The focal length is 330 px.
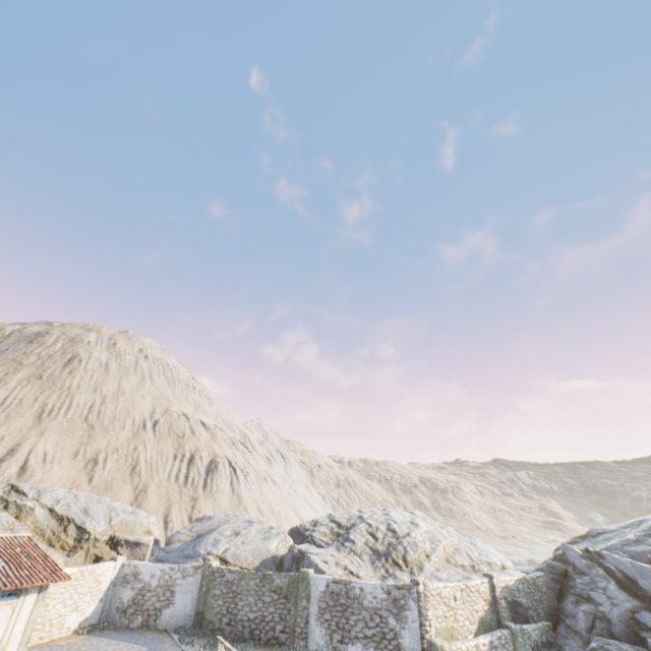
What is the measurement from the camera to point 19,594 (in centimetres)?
1309

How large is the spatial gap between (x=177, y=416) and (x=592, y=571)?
62534 mm

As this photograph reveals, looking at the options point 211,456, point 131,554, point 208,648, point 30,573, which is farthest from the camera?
point 211,456

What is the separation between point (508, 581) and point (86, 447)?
5181 cm

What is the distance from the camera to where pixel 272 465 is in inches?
3071

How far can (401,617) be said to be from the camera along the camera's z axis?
1540 cm

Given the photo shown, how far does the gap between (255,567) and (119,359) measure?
66082 millimetres

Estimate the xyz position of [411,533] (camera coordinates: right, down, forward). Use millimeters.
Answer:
(6721, 16266, 25453)

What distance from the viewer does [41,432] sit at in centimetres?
4447

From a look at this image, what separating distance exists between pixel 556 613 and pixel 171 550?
976 inches

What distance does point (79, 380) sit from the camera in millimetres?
58375

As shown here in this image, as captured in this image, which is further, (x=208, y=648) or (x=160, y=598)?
(x=160, y=598)

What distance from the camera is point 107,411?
54594 millimetres

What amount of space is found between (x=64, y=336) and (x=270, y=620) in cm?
7827

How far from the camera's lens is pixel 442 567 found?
23.3 m

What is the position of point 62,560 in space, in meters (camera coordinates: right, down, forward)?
(-15.31, 13.71, 18.95)

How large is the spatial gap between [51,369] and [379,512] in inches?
2423

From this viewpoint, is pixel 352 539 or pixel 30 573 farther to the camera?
pixel 352 539

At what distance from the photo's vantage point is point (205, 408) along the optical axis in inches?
3147

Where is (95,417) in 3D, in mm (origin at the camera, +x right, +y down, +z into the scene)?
(-36939, 14759, 52188)

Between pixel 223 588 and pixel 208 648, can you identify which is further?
pixel 223 588

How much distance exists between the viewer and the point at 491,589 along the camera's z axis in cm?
1836

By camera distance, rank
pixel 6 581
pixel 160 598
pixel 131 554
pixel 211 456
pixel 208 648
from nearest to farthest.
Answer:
pixel 6 581 < pixel 208 648 < pixel 160 598 < pixel 131 554 < pixel 211 456
